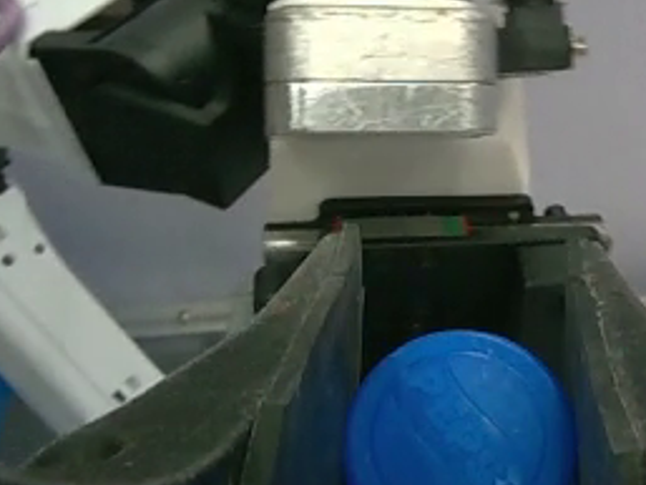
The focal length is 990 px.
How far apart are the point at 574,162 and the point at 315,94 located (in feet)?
2.048

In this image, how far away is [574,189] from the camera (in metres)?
0.785

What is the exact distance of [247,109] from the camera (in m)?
0.319

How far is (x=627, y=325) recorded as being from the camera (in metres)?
0.101

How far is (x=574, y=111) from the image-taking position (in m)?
0.735

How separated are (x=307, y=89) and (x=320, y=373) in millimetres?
88

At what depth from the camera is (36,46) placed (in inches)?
13.52

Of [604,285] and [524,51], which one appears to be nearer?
[604,285]

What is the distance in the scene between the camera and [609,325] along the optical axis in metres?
0.102

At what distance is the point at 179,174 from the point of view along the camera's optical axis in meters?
0.329

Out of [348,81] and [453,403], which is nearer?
[453,403]

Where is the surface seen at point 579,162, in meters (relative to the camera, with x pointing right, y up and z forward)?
(0.204, 0.063, 0.766)

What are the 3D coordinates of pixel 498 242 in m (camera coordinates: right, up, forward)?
(0.039, 0.000, 0.216)

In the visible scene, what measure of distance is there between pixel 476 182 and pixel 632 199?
1.975 feet

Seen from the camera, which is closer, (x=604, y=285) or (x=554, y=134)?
(x=604, y=285)

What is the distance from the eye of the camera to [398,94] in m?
0.177

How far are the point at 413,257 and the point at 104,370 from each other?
0.372m
